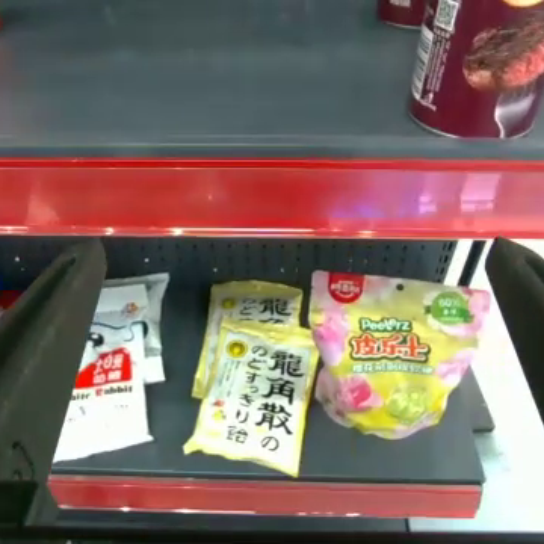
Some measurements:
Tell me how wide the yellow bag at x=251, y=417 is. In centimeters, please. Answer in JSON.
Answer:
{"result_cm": 11.8}
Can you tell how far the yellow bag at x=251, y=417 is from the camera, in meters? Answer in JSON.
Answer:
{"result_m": 0.588}
